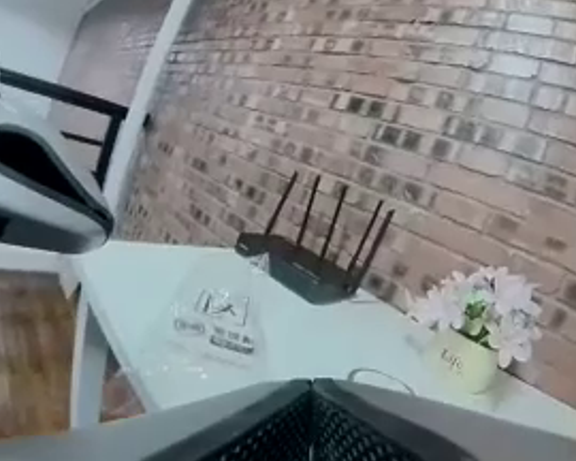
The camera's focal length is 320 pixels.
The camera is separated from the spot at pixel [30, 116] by 6.7 inches.
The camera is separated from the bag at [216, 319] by 16.7 inches.
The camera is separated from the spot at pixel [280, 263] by 25.0 inches.
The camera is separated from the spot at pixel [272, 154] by 40.9 inches.
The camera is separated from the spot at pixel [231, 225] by 44.7 inches.
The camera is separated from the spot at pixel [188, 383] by 11.6 inches.
